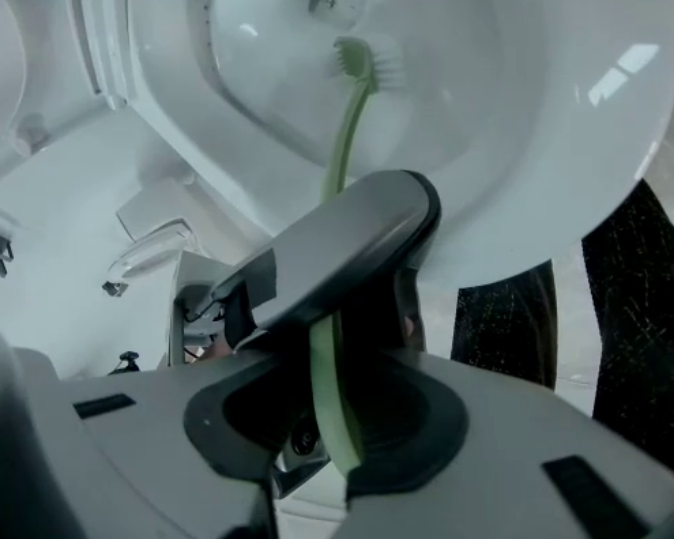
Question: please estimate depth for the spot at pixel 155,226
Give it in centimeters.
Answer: The camera is 70.7cm from the spot at pixel 155,226.

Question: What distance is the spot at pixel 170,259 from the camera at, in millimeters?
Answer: Roughly 980mm from the viewpoint.

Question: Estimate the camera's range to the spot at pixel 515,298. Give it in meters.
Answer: Around 0.266m.

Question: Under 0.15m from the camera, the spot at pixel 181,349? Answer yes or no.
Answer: Yes.

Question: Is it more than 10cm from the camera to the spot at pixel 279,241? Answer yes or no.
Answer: No.

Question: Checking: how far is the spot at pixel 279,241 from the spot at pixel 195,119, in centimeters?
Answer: Roughly 24.7cm in a straight line.

